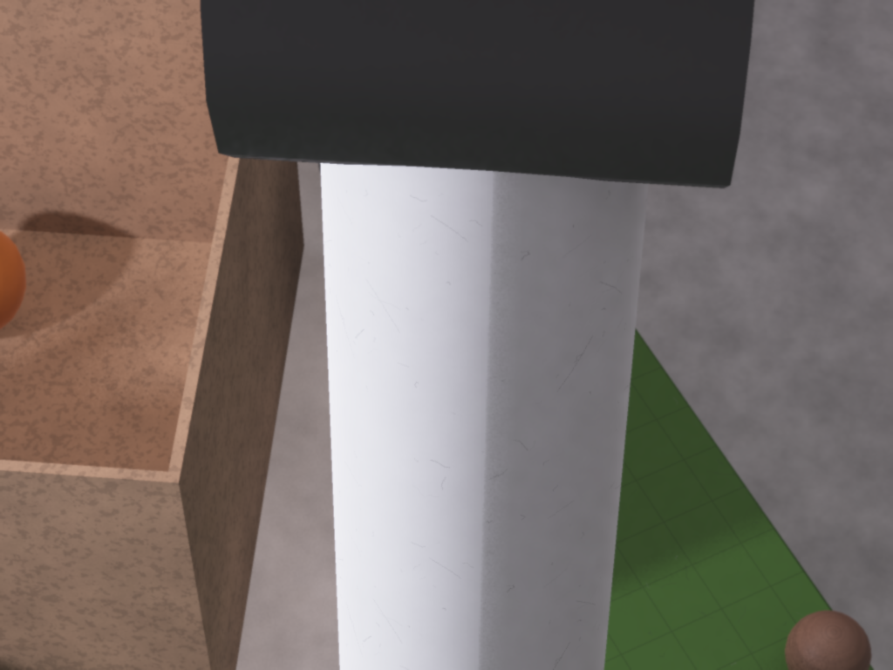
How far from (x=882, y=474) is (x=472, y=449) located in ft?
5.358

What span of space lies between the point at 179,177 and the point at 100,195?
0.156 feet

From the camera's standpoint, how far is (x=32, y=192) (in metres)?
1.240

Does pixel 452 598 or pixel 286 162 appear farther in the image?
pixel 286 162

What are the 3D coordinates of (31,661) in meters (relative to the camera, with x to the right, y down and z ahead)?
(-0.183, 0.144, 1.034)

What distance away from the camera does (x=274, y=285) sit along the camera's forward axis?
1.151 meters

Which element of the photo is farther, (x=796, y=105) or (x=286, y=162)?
(x=796, y=105)

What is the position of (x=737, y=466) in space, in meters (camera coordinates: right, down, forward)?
(0.258, 0.117, 2.080)

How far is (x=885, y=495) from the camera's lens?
81.13 inches

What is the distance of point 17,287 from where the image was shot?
119.5cm

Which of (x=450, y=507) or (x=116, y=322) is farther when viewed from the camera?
(x=116, y=322)

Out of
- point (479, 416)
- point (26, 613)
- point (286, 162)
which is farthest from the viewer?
point (286, 162)

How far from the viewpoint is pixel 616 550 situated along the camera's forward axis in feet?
3.771

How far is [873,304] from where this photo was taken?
218.8 cm

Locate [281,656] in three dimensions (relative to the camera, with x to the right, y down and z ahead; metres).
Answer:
(-0.078, 0.153, 1.111)

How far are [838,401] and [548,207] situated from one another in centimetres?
171.2

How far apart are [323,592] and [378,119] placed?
73.6cm

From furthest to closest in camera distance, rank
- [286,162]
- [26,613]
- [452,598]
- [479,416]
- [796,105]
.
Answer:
[796,105], [286,162], [26,613], [452,598], [479,416]

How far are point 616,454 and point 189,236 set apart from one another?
76.1cm

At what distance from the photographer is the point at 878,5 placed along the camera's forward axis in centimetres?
242.5

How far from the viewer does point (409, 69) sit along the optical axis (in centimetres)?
40.8

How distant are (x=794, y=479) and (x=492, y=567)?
1584mm

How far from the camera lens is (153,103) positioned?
1176mm
